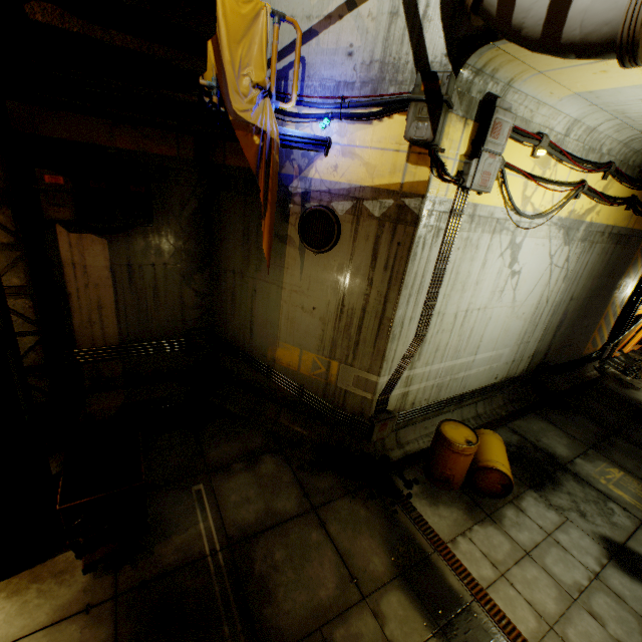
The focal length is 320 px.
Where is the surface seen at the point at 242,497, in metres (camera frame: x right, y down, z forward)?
(-1.41, 3.16, 5.76)

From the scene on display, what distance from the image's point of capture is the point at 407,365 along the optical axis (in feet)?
21.1

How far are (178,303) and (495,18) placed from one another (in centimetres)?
681

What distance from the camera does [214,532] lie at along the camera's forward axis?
5.14 meters

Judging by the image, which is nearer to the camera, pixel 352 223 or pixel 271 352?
pixel 352 223

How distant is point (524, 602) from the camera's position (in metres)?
4.84

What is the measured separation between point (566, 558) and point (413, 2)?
8971 millimetres

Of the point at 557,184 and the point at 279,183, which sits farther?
the point at 557,184

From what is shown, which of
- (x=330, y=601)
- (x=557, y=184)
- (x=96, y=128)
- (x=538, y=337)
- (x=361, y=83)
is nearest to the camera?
(x=330, y=601)

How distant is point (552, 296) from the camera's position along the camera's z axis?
8.50 m

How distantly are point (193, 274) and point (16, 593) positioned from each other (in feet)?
18.0

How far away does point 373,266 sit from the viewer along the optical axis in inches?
220

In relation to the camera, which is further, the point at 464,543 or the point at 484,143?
the point at 464,543

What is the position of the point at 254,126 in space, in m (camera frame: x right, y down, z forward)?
(-0.95, -2.77, 4.59)

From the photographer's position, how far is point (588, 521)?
6324 mm

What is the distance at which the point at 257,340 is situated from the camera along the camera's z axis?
23.7 feet

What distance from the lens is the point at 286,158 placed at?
5.66m

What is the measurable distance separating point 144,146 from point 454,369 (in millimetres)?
7794

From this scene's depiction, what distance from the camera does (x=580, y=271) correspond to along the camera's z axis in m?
8.73

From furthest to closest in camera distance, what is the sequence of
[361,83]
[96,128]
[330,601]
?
[96,128], [361,83], [330,601]

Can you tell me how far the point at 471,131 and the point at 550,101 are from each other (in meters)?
1.66

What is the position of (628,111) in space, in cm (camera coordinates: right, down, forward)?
(525, -357, 548)

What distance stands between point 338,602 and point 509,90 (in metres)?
7.82
